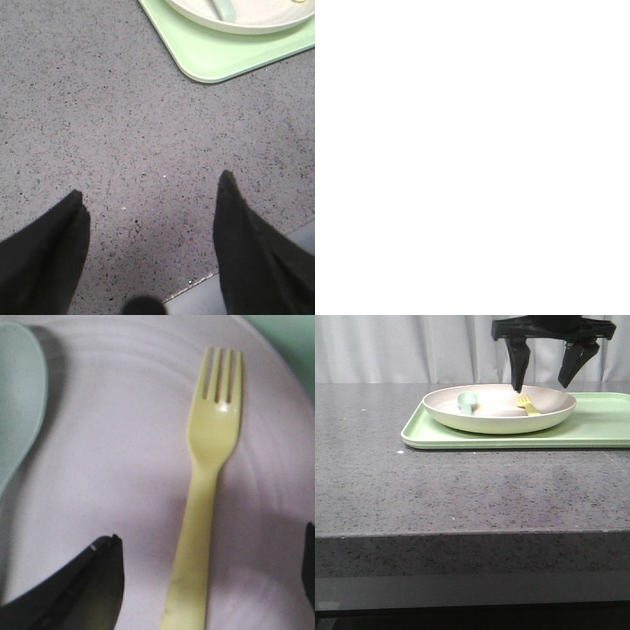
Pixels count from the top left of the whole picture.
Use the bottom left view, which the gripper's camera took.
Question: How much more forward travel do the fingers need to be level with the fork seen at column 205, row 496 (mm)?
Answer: 48

